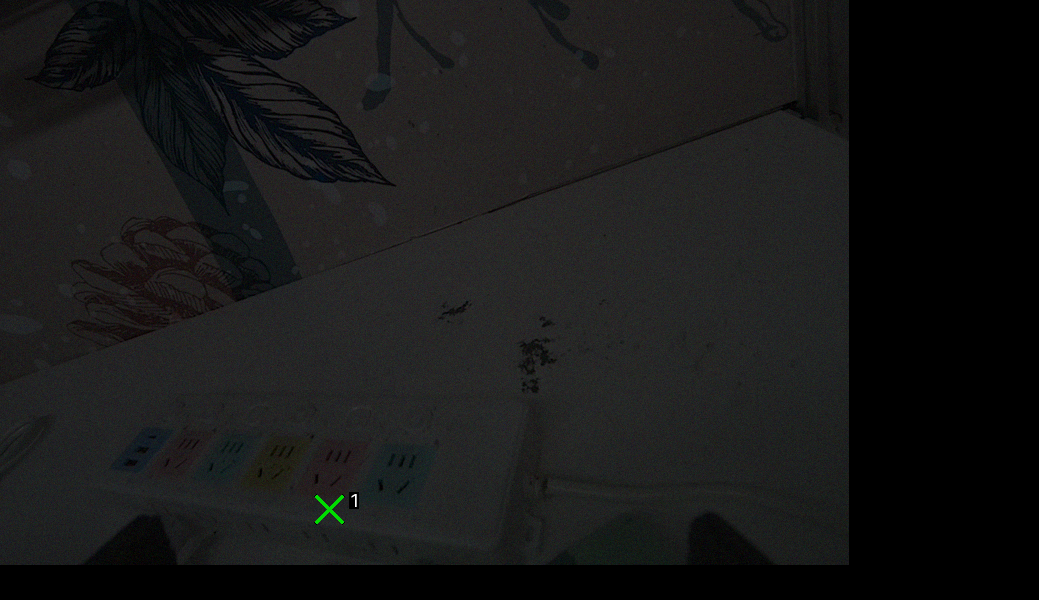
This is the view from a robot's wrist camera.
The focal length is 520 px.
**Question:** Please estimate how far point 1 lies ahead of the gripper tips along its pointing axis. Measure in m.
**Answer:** 0.117m

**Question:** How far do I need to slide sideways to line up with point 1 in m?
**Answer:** 0.047m left

